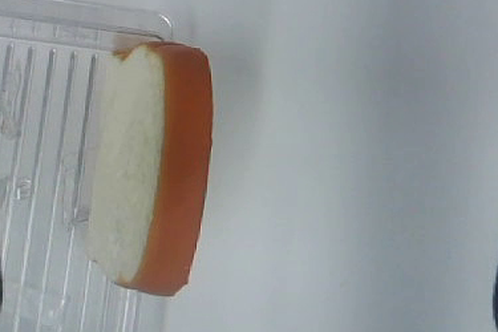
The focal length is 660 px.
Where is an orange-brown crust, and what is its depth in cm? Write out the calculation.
Position in the image: (189, 94)
Opposite edges: (155, 294), (185, 45)
Apparent span = sqrt((185 - 155)^2 + (294 - 45)^2) = 251 px
Physical span ≈ 9.3 cm
Depth = focal length * physical span / apparent span = 660 * 9.3 / 251 = 24.5 cm
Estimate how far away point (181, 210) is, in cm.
23.2
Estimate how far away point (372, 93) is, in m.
0.393
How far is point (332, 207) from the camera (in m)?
0.385
